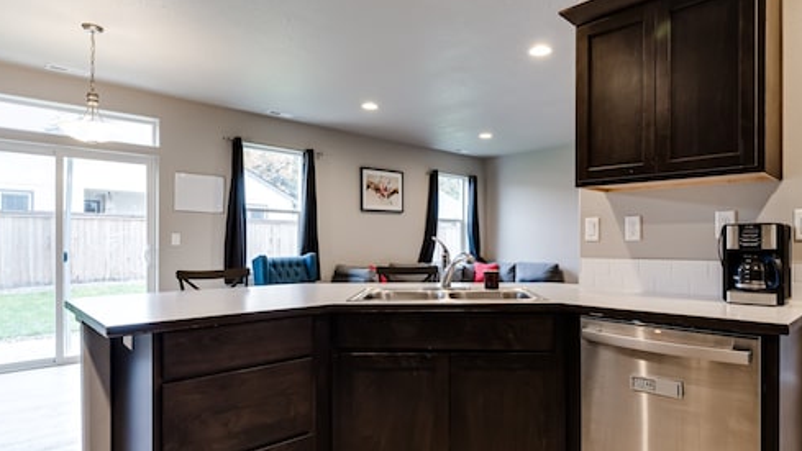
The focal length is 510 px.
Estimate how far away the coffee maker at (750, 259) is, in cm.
194.9
